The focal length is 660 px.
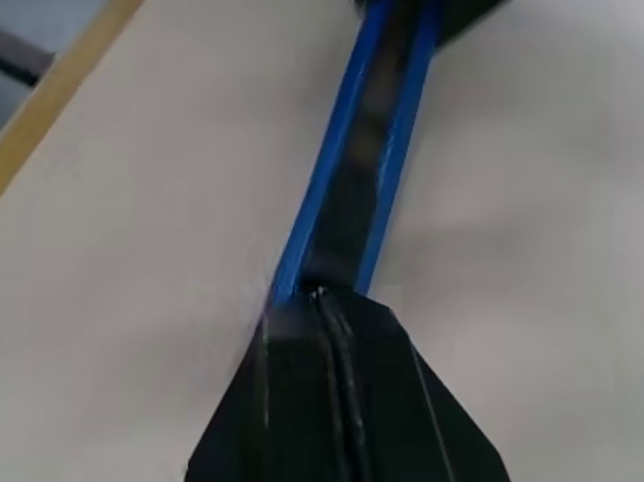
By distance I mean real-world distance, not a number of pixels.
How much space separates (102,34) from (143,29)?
11 mm

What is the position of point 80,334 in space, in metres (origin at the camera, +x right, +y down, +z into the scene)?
(-0.041, 0.016, 0.110)

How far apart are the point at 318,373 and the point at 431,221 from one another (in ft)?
0.210

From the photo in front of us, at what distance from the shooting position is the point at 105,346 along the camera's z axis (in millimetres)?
111

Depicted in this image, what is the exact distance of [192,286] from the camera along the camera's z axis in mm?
117

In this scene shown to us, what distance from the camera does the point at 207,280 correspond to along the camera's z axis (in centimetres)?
11.8

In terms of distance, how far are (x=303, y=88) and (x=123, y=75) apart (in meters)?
0.036

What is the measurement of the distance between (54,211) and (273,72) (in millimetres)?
51

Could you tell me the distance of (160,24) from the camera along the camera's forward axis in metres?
0.135

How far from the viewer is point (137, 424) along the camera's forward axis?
0.107m

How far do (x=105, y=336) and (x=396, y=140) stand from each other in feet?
0.205

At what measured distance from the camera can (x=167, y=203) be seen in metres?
0.122

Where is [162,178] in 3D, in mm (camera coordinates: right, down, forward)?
(-30, -12, 123)

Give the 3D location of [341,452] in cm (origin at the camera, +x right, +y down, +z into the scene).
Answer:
(0.2, 2.0, 6.1)

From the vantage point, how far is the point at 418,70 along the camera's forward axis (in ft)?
0.421

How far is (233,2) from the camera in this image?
14.0 cm

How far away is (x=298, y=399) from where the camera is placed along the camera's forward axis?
0.065m

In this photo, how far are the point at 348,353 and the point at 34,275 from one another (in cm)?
6.8
